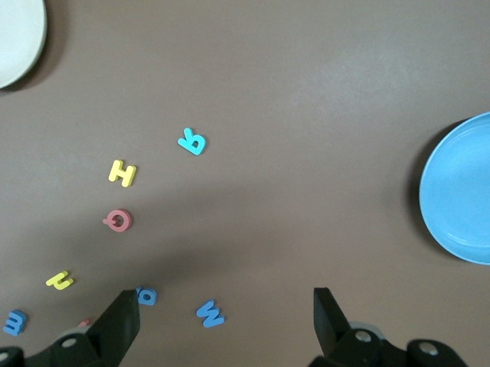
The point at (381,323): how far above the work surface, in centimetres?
0 cm.

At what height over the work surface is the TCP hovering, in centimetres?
25 cm.

